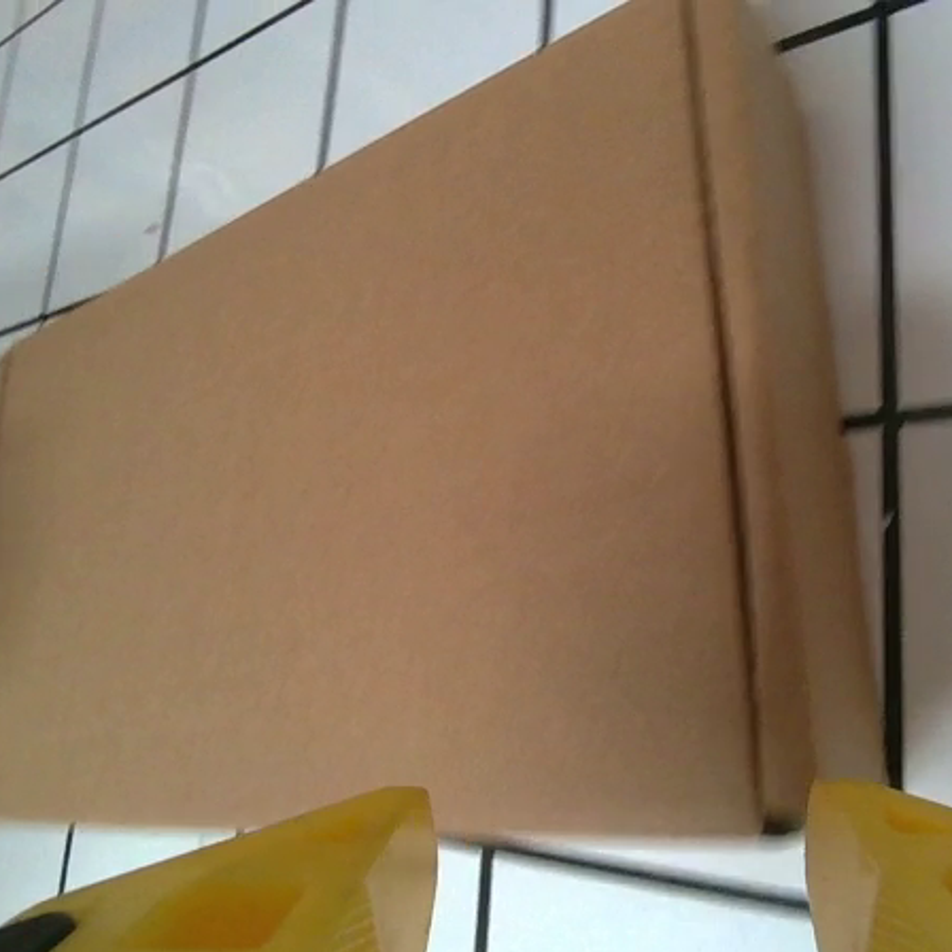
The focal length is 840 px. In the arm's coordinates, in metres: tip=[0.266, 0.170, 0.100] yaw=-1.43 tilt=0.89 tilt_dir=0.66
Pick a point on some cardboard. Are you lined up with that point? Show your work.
Cardboard: at (438, 483)
Spot straight below the gripper: (759, 808)
Error right in the picture: about -0.064 m
Error up in the picture: about 0.063 m
Picture right, in the arm's axes = (cos(yaw), sin(yaw)) = (cos(-1.43), sin(-1.43)) = (0.140, -0.990)
Picture up, in the arm's axes = (-sin(yaw), cos(yaw)) = (0.990, 0.140)
Move = error right * picture right + error up * picture up = -0.064 * (0.140, -0.990) + 0.063 * (0.990, 0.140) = (0.053, 0.072) m
New position = tip + move = (0.266, 0.170) + (0.053, 0.072) = (0.319, 0.242) m
Length of the move = sqrt(0.053^2 + 0.072^2) = 0.089 m
Lined up (within 0.02 m)? 0.089 >= 0.02, so no
